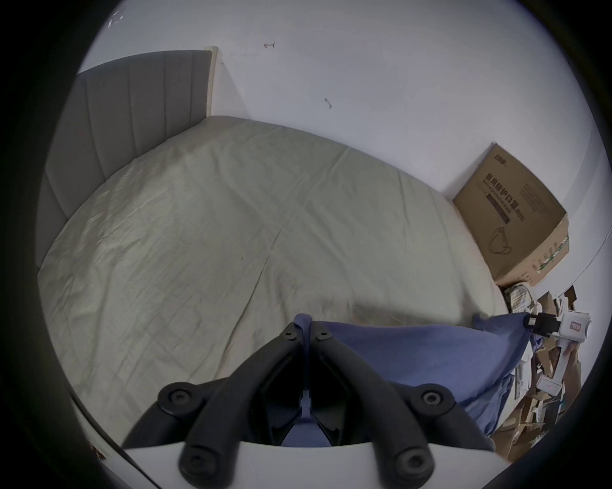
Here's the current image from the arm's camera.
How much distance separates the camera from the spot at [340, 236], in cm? about 36.0 cm
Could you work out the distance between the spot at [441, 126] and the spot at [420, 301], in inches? about 33.9 in
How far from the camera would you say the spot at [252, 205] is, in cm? about 34.6 cm
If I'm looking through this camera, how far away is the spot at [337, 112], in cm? about 67.2 cm
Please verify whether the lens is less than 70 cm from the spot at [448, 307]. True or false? true
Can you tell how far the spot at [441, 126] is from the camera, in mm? about 586 mm
